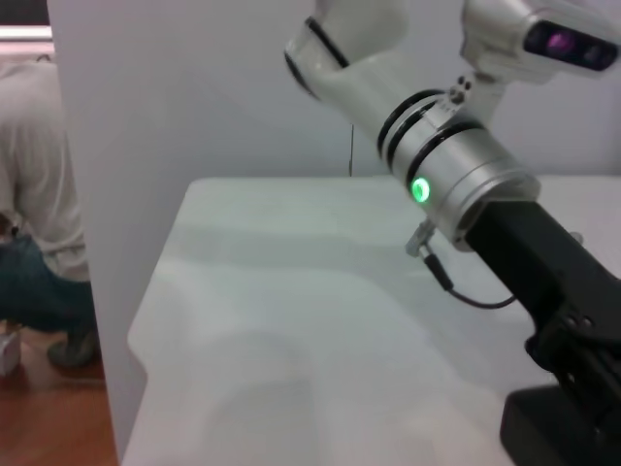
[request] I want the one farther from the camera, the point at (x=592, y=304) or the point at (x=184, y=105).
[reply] the point at (x=184, y=105)
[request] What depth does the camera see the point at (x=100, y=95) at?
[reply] 76.3 cm
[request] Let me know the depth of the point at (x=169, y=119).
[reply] 77.4 cm
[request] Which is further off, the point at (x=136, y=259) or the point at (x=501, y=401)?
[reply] the point at (x=136, y=259)
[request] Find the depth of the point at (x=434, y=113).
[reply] 38.0 cm
